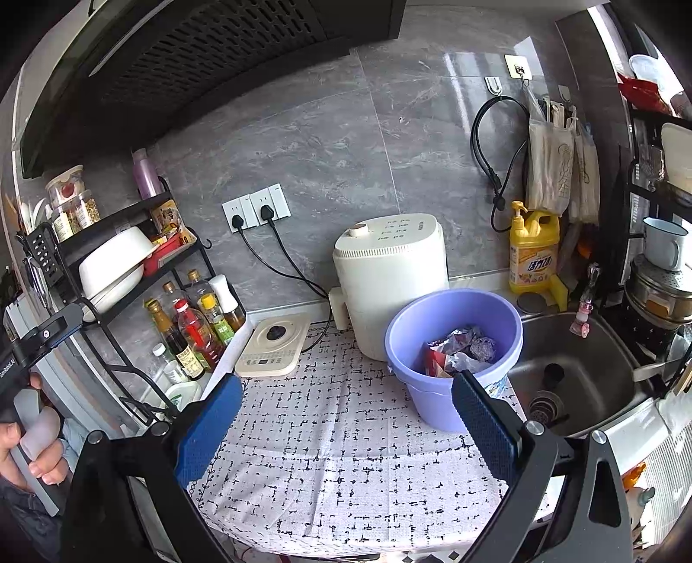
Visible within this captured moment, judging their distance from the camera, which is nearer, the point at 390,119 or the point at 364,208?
the point at 390,119

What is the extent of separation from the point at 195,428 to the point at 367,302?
40.7 cm

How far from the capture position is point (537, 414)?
0.45 m

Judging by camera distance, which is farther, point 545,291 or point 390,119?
point 545,291

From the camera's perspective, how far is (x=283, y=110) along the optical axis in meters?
0.49

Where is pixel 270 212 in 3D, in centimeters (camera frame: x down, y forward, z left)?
(-20.5, 60.7, 18.3)

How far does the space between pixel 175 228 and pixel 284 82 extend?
448mm

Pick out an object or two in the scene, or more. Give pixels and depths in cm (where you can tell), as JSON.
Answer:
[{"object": "black rack", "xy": [131, 294], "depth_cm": 41.4}, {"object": "small induction cooker", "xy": [273, 347], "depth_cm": 65.0}, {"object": "steel sink", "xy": [571, 372]}, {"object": "purple bucket", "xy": [437, 341], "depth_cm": 42.3}, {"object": "white air fryer", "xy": [389, 277], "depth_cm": 42.5}, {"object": "patterned white cloth", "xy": [346, 441], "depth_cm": 40.5}]

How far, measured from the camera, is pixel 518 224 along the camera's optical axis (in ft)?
1.65

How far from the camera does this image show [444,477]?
304mm

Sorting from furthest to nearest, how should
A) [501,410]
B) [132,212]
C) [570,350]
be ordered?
[570,350] → [132,212] → [501,410]

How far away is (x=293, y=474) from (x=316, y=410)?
0.14 m

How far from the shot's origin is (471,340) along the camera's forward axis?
40.6 centimetres

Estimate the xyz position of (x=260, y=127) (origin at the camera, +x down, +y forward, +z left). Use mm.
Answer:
(-399, 510, 202)

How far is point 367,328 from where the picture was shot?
19.68 inches

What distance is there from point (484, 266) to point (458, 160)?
0.28 metres

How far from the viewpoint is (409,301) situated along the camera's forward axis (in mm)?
438

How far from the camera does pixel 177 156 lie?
54.7 cm
